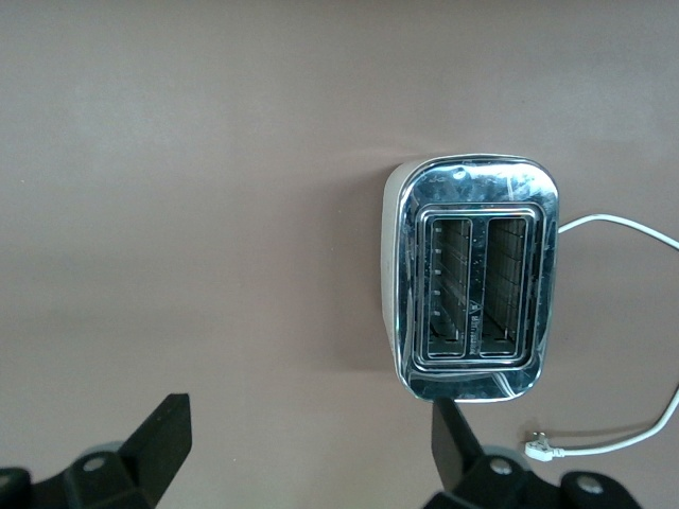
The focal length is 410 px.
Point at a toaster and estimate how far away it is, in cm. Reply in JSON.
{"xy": [473, 275], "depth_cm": 39.2}
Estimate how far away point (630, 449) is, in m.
0.633
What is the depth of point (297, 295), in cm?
58.5
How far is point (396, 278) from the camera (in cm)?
39.8
